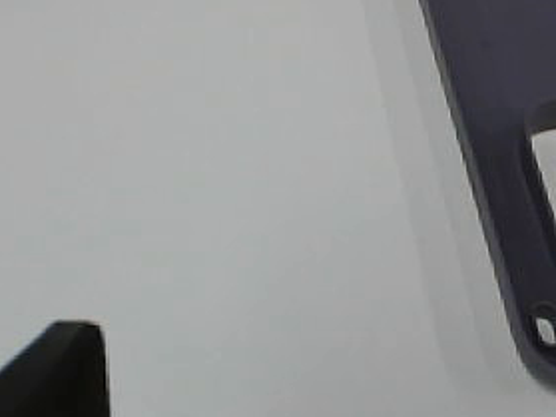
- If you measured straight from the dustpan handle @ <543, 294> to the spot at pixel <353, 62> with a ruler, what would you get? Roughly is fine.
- 16cm
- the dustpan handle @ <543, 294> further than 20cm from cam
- yes
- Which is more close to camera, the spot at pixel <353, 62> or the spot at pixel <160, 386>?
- the spot at pixel <160, 386>
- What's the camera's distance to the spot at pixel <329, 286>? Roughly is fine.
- 41cm
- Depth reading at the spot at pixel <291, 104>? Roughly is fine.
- 48cm
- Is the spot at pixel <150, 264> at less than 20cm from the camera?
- no
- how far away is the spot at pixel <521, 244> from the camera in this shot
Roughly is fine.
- 41cm
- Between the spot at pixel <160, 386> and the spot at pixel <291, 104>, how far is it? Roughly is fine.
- 15cm
